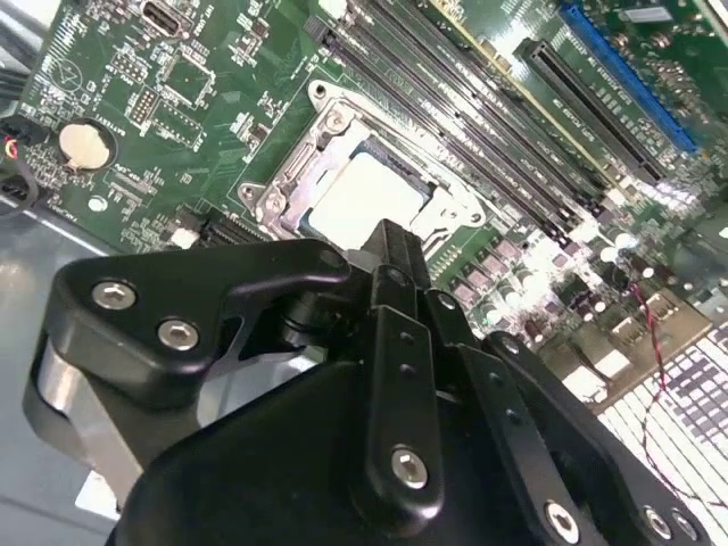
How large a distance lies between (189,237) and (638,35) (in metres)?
0.194

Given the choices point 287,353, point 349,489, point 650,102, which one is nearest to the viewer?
point 349,489

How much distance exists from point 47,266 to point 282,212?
0.338ft

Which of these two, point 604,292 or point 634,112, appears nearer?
point 634,112

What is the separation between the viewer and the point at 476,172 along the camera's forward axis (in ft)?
0.697

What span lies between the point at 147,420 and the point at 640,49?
7.68 inches

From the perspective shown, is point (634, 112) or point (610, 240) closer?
point (634, 112)

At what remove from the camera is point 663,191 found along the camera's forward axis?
0.224 metres

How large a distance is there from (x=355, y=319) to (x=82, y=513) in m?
0.102

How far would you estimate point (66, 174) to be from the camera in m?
0.205

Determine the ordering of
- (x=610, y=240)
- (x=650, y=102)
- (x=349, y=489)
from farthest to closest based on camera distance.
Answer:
(x=610, y=240), (x=650, y=102), (x=349, y=489)

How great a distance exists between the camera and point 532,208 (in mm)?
222

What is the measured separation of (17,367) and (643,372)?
0.914 ft

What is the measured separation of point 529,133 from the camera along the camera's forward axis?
0.204 m

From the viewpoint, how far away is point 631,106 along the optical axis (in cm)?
20.4

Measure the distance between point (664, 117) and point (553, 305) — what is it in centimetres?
10.7

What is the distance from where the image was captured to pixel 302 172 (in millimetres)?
204

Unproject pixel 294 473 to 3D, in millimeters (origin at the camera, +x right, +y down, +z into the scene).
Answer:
(-9, 28, 62)

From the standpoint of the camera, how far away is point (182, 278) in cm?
8.2

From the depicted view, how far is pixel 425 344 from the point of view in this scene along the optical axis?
9.4 centimetres

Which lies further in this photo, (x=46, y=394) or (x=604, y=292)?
(x=604, y=292)

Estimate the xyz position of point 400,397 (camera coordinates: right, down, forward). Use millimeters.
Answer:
(6, 21, 75)

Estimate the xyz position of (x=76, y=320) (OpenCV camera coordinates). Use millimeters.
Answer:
(-42, 7, 65)
